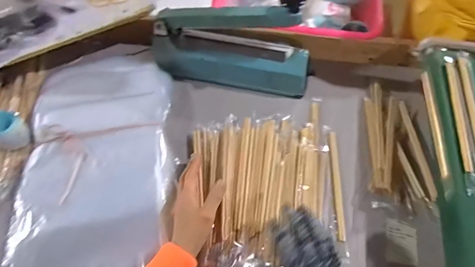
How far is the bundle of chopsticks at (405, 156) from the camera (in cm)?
58.3
